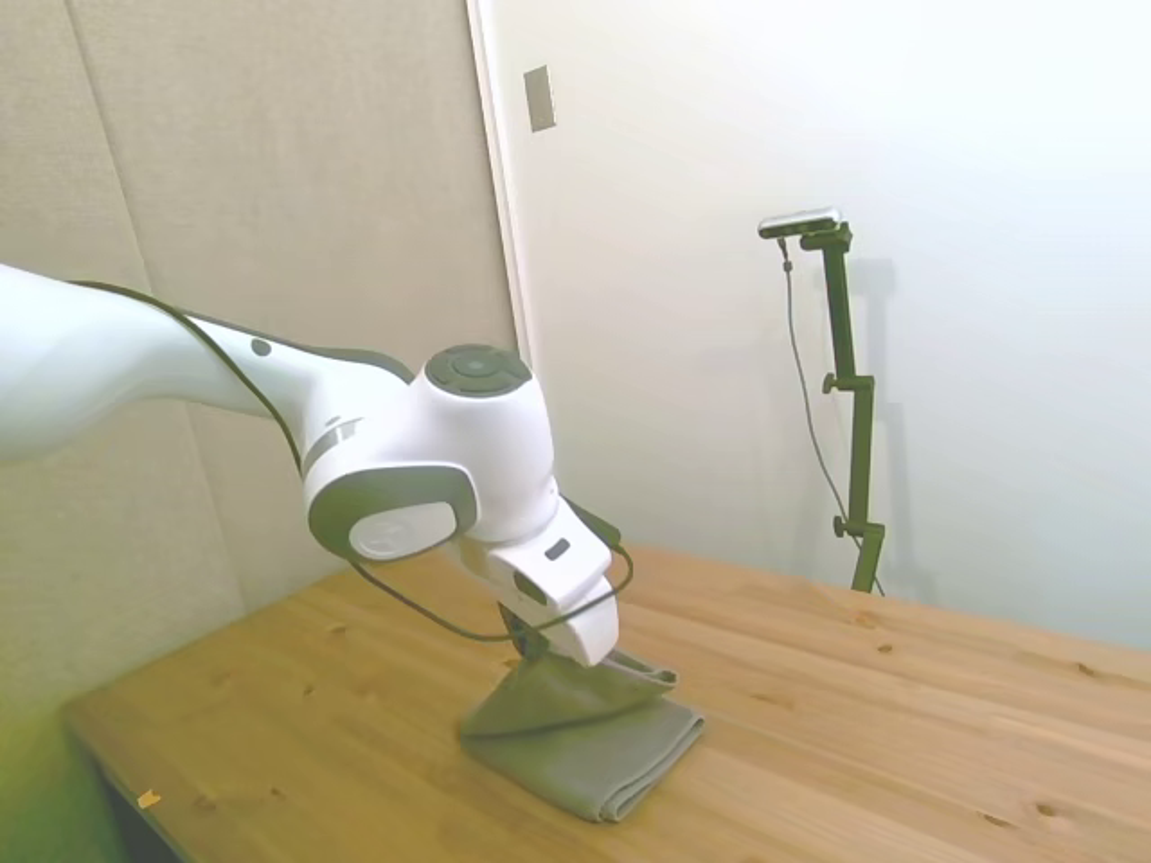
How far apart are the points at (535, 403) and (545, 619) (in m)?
0.203
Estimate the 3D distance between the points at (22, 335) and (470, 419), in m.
0.235
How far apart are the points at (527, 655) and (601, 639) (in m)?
0.146
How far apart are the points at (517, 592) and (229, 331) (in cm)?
30.1
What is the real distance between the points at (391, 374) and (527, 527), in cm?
16.0
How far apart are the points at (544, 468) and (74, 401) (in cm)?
28.2
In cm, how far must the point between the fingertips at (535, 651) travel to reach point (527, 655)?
1.6
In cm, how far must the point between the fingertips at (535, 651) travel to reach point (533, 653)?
2.3
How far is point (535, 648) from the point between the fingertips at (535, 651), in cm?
3.0
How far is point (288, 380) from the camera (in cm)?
51.8
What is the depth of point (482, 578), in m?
0.636
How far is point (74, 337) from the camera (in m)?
0.363
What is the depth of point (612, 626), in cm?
57.0
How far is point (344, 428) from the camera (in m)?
0.482
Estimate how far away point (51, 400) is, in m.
0.355
